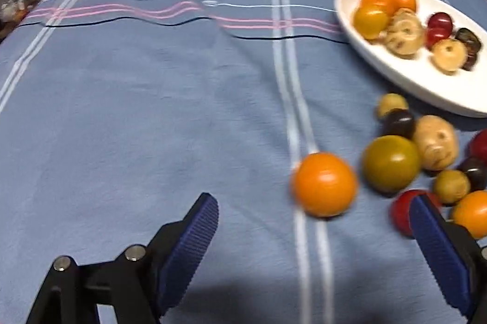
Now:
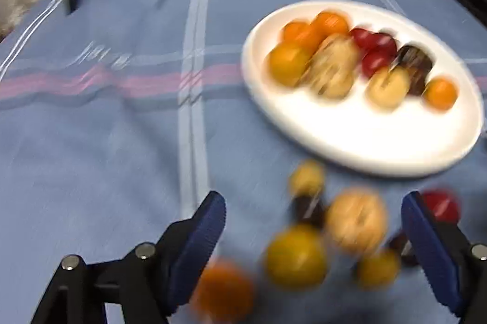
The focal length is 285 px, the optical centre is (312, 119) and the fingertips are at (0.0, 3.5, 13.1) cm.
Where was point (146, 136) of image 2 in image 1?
[245, 58]
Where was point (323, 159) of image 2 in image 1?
[405, 92]
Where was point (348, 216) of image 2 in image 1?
[432, 131]
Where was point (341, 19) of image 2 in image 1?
out of view
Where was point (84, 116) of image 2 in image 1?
[175, 38]
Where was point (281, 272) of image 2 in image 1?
[381, 164]
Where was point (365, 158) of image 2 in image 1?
[438, 97]
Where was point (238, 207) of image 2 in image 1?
[333, 120]
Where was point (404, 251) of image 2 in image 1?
[470, 173]
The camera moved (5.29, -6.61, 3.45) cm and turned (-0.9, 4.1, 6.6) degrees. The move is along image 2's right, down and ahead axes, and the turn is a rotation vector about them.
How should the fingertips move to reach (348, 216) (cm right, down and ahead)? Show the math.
Same point in image 1: (432, 131)
Lens distortion: small
Corrected for the turn = (432, 131) rotated by (0.9, -4.1, -6.6) degrees = (409, 114)
Parallax in y = 114 - 216 = -102 px
Pixels from centre = 114 - 119 = -5 px
Depth = (focal length * move down - pixels from centre * move ahead) / parallax = (285 * (-6.61) - (-5) * 3.45) / (-102) = (-1883.85 - (-17.25)) / (-102) = -1866.6 / (-102) = 18.3 cm
Right of the camera: about 2.5 cm
Down from the camera: about 6.5 cm
Offset = (right, down, depth) - fingertips = (2.5, 6.5, 18.3) - (0.0, 3.5, 13.1) = (2.5, 3.0, 5.2) cm
If I closed now, would that point be between the fingertips? no
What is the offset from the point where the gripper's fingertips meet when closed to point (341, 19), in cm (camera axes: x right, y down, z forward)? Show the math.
Same point in image 1: out of view, so can't triangulate
Estimated depth: about 30.8 cm
Right of the camera: about 3.4 cm
Down from the camera: about -11.3 cm
Offset = (right, down, depth) - fingertips = (3.4, -11.3, 30.8) - (0.0, 3.5, 13.1) = (3.4, -14.8, 17.7) cm
If I closed now, would that point be between the fingertips? no
